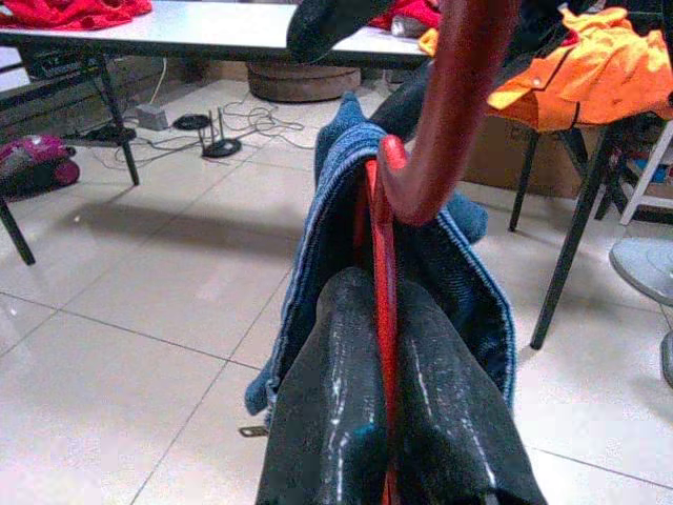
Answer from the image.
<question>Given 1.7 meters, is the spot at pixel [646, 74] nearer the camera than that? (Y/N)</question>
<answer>Y</answer>
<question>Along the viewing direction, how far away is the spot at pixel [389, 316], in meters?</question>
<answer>around 0.068 meters</answer>
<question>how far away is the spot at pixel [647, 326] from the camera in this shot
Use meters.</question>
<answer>around 1.137 meters</answer>
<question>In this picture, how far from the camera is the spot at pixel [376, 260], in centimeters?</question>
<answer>around 7.3 centimeters</answer>
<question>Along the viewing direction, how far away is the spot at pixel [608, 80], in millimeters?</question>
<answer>around 688 millimeters</answer>
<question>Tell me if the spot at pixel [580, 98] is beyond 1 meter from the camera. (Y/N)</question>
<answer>N</answer>
